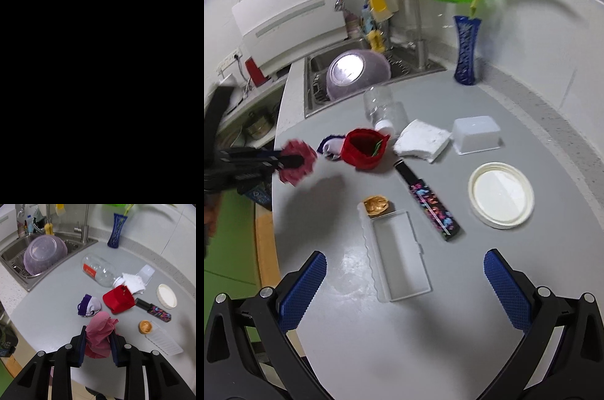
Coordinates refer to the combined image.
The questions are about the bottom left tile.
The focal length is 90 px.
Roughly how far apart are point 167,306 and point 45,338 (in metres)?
0.354

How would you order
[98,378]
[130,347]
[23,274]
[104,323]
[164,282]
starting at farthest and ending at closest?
[164,282] → [23,274] → [98,378] → [104,323] → [130,347]

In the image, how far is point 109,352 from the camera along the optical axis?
0.103 metres

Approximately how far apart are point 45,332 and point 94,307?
11.8 cm

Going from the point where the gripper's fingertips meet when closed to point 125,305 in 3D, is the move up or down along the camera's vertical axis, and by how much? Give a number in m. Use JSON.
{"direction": "up", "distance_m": 0.034}

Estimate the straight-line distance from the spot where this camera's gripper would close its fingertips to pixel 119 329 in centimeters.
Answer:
8.4

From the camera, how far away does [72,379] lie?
12.8cm

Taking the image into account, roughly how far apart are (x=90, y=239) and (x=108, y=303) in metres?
0.401

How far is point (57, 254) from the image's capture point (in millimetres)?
290

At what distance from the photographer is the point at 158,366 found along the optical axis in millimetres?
44

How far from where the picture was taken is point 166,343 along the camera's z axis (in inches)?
7.33

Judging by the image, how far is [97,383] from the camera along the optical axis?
0.424ft

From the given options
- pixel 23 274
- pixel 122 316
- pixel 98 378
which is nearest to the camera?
pixel 98 378

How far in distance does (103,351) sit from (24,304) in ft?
0.733

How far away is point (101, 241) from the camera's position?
0.406m

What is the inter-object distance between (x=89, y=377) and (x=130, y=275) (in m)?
0.285

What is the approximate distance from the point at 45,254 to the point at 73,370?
1.186 feet

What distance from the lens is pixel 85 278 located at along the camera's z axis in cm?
25.6

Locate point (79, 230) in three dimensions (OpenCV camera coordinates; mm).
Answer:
(-89, -340, 335)

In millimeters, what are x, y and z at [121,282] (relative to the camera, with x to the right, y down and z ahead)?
(55, -47, 210)

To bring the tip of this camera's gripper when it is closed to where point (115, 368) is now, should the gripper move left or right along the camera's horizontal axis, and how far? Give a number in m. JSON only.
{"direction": "right", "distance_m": 0.035}

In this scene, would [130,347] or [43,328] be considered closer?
[130,347]

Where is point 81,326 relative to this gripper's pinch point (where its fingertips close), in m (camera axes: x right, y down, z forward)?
(-0.034, 0.010, 0.058)

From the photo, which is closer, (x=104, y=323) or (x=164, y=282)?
(x=104, y=323)

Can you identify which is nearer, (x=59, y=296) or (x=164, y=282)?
(x=59, y=296)

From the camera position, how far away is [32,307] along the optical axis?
188 mm

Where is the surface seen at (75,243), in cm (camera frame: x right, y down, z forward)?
(-11.1, -28.8, 38.0)
